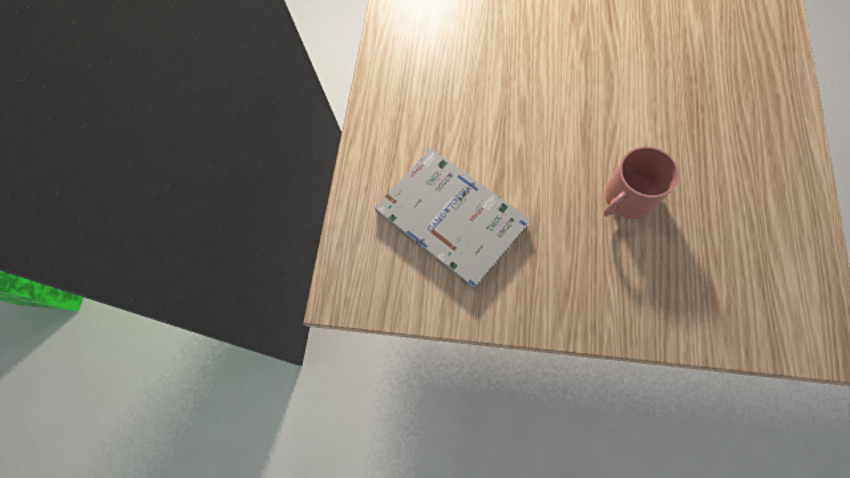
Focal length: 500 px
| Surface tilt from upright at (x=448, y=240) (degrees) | 90° |
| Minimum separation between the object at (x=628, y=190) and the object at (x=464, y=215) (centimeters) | 11.2 centimetres |
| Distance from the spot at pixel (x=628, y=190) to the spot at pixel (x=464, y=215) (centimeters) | 25.4 centimetres |
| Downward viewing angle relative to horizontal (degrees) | 69° |
